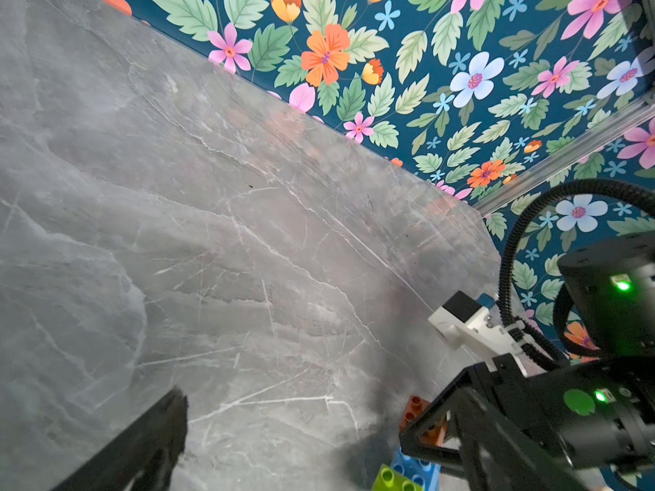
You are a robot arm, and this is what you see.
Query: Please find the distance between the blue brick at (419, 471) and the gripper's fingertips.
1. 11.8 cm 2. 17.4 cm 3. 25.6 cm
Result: 2
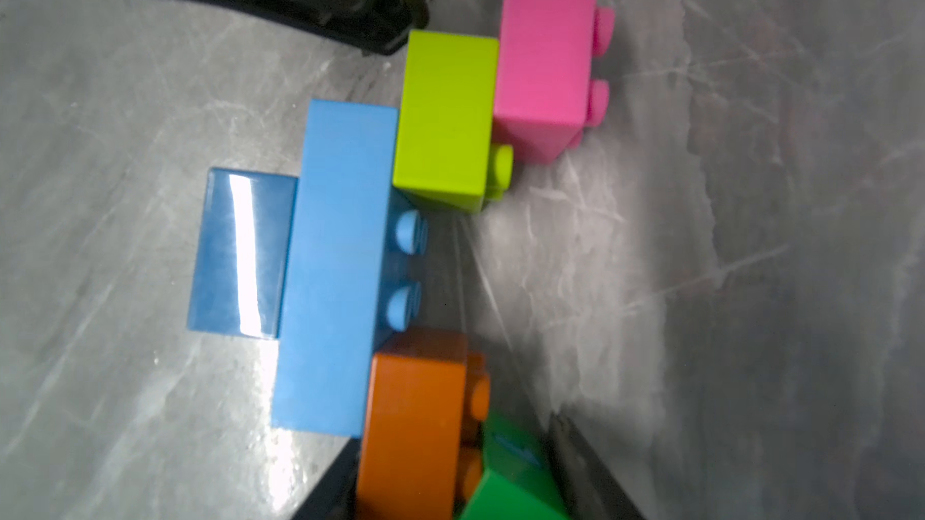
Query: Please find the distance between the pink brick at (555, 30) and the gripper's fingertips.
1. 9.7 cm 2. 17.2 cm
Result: 1
